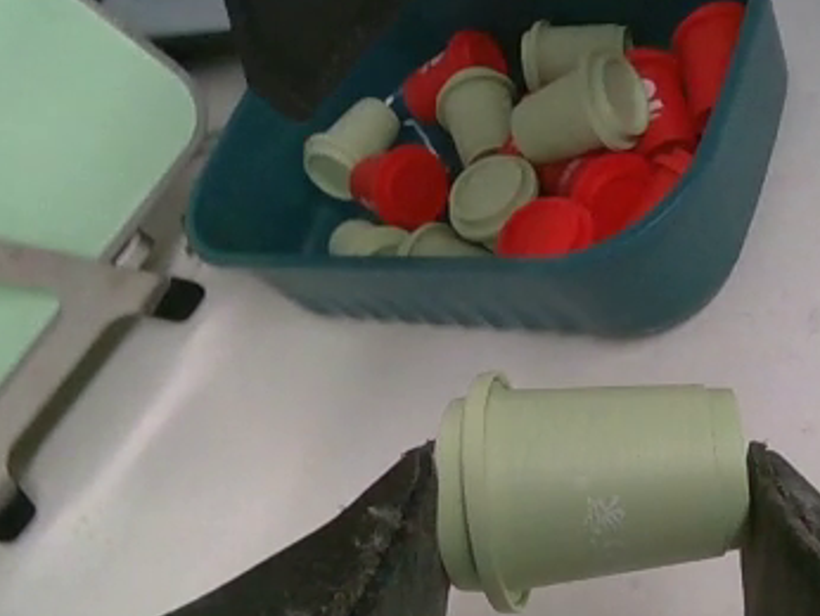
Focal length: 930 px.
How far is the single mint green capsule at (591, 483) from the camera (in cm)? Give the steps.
Real size ≈ 2.7 cm
Opposite edges: (591, 389), (591, 576)
Apparent size = 576 − 389 = 187 px
Depth = focal length × real size / apparent size = 930 × 2.7 / 187 = 13.4 cm
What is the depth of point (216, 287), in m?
0.47
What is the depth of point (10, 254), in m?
0.41
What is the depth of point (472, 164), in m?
0.35
